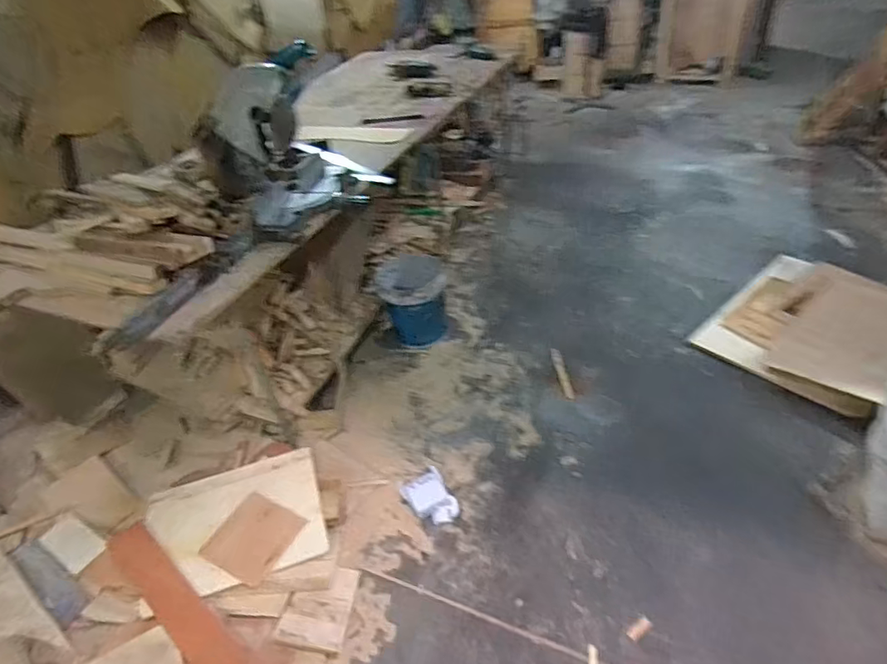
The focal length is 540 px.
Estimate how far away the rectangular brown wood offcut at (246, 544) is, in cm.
164.9
